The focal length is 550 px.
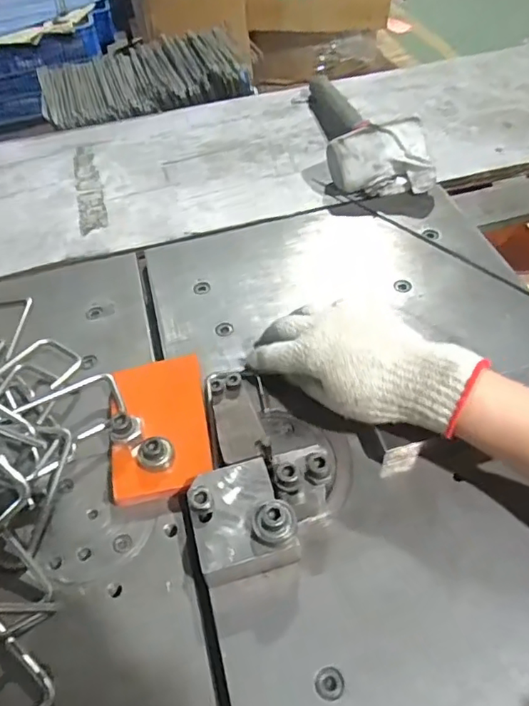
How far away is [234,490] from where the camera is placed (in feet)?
1.255

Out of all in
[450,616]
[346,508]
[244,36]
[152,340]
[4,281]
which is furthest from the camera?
[244,36]

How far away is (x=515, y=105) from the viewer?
0.770 meters

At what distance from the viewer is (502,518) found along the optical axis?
383 mm

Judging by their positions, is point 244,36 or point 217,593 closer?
point 217,593

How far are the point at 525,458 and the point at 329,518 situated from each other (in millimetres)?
139

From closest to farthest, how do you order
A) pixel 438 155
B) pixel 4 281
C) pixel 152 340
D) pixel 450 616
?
pixel 450 616, pixel 152 340, pixel 4 281, pixel 438 155

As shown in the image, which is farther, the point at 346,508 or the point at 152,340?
the point at 152,340

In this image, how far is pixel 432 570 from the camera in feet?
1.222

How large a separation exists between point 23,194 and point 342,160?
40.8 centimetres

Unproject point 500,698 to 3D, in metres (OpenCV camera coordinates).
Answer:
(0.139, 0.203, 0.323)

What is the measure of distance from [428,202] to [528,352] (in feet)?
0.770

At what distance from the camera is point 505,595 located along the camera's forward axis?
0.356 metres

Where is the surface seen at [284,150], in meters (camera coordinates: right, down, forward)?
(0.026, -0.274, 0.741)

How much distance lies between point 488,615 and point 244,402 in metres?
0.222

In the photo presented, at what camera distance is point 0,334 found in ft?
1.746

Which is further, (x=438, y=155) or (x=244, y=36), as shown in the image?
(x=244, y=36)

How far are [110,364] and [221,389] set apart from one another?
12.3 cm

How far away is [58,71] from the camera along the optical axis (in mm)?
1630

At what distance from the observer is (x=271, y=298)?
1.810ft

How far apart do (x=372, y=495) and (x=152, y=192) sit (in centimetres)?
46.8

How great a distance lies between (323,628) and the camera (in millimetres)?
350

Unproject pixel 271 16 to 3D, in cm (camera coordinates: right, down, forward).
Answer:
(2.7, -136.4, 222.5)
